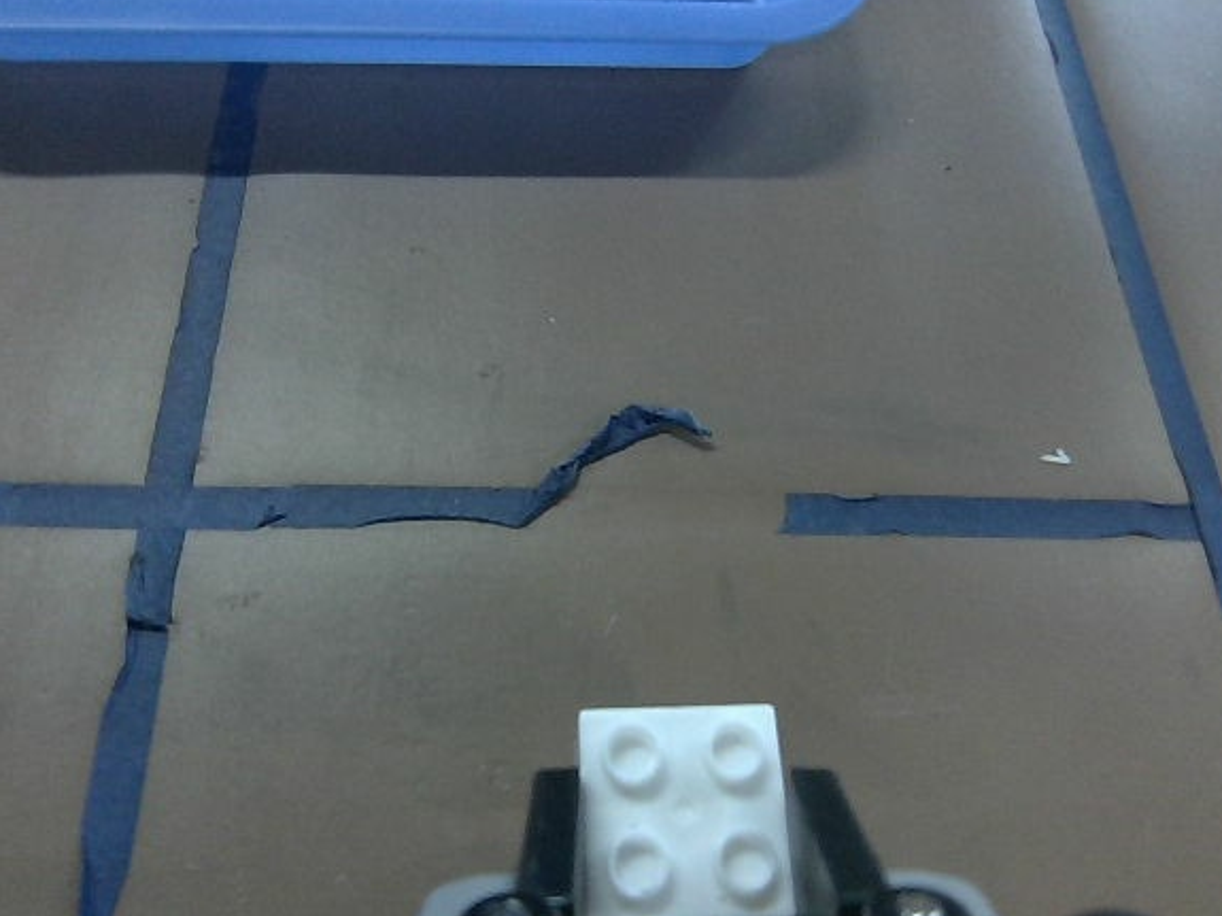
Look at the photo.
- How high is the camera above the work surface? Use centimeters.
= 20.2
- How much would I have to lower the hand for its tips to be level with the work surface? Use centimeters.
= 3.5
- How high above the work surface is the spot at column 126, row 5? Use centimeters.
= 3.4
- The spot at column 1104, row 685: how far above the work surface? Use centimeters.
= 0.0
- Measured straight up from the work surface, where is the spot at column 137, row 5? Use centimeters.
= 3.4
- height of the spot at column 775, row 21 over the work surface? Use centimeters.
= 3.4
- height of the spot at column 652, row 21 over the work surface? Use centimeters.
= 3.3
